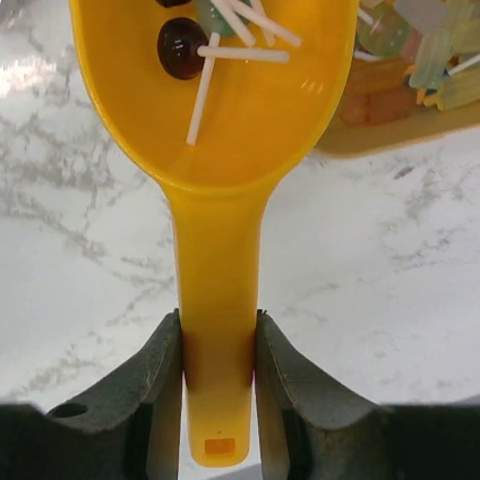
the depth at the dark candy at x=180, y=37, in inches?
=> It's about 3.8in away.
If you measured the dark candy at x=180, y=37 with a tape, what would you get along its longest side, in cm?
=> Around 1.3cm long.
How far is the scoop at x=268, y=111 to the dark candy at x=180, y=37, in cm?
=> ~2.5cm
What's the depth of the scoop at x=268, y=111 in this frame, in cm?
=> Around 10.3cm.
